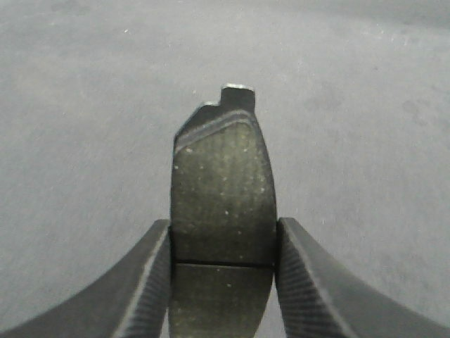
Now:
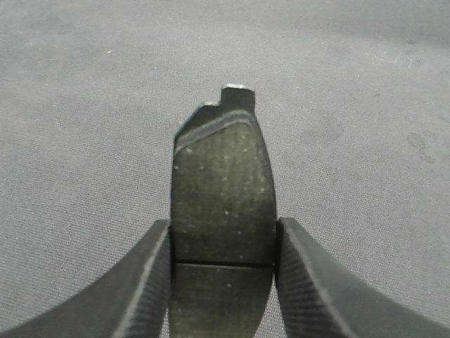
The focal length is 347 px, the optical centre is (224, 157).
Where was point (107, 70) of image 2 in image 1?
[124, 46]
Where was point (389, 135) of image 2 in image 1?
[386, 103]
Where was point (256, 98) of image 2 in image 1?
[264, 71]
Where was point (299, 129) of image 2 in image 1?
[304, 98]
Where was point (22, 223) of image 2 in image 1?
[57, 174]
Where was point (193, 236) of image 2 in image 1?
moved
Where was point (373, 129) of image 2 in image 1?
[371, 98]
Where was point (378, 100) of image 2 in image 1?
[376, 73]
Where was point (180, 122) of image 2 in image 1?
[194, 92]
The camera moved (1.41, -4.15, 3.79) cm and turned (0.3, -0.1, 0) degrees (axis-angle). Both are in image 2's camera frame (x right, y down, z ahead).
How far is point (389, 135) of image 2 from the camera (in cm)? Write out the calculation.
Match in image 1: (386, 103)
Lens distortion: small
Without the rotation = (386, 103) rotated by (-0.3, 0.1, 0) degrees = (387, 105)
Disparity in y = 105 - 135 = -30 px
Pixels from centre = 105 - 157 = -52 px
Depth = (focal length * move down - pixels from centre * move ahead) / disparity = (347 * (-4.15) - (-52) * 3.79) / (-30) = (-1440.05 - (-197.08)) / (-30) = -1242.97 / (-30) = 41.4 cm
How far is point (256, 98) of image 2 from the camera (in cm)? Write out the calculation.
Match in image 1: (264, 71)
Lens distortion: small
Without the rotation = (264, 71) rotated by (-0.3, 0.1, 0) degrees = (265, 73)
Disparity in y = 73 - 98 = -25 px
Pixels from centre = 73 - 157 = -84 px
Depth = (focal length * move down - pixels from centre * move ahead) / disparity = (347 * (-4.15) - (-84) * 3.79) / (-25) = (-1440.05 - (-318.36)) / (-25) = -1121.69 / (-25) = 44.9 cm
